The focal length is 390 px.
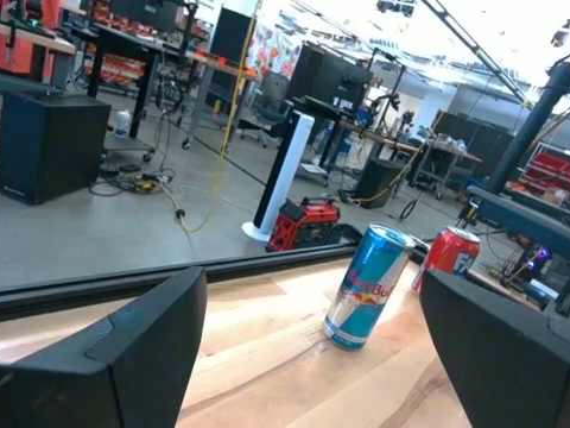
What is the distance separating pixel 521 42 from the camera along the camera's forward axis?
4403mm

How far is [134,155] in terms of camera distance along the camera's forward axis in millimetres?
3172

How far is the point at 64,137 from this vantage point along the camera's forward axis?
2.065 m

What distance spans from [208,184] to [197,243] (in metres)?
1.124

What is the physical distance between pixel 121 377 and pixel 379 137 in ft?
15.059

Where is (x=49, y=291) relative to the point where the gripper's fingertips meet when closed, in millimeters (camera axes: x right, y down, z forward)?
(-204, 44, 203)

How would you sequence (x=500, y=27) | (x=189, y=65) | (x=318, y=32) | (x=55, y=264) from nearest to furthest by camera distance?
1. (x=55, y=264)
2. (x=189, y=65)
3. (x=500, y=27)
4. (x=318, y=32)

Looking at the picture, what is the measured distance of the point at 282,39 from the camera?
4765 mm

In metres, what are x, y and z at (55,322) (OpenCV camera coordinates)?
(-0.187, 0.088, 0.306)

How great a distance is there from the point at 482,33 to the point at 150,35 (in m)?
3.779

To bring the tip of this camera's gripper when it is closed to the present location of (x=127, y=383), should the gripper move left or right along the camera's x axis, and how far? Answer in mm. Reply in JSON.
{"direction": "left", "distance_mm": 34}

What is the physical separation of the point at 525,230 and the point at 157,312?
1.131 meters

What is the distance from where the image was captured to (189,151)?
4.093 metres

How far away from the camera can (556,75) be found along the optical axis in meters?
1.016

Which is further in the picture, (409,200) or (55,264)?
(409,200)

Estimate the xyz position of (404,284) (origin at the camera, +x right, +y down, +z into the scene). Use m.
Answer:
(0.202, 0.120, 0.653)

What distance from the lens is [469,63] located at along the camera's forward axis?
471.4 centimetres

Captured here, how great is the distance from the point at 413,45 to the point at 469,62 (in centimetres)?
70.7

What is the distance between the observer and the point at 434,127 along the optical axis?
4.786m

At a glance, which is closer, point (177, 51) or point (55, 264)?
point (55, 264)

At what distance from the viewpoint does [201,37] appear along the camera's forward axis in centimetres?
386.0

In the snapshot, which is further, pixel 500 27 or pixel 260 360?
pixel 500 27

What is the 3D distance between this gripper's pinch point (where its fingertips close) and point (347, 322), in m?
0.317

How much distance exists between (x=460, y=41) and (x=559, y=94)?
13.921ft

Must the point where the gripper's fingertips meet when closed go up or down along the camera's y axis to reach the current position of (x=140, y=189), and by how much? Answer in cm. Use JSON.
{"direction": "up", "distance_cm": 19.2}

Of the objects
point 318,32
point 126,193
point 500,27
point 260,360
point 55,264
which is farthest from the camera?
point 318,32

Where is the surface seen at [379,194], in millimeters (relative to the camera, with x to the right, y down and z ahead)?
(1071, -223, 4409)
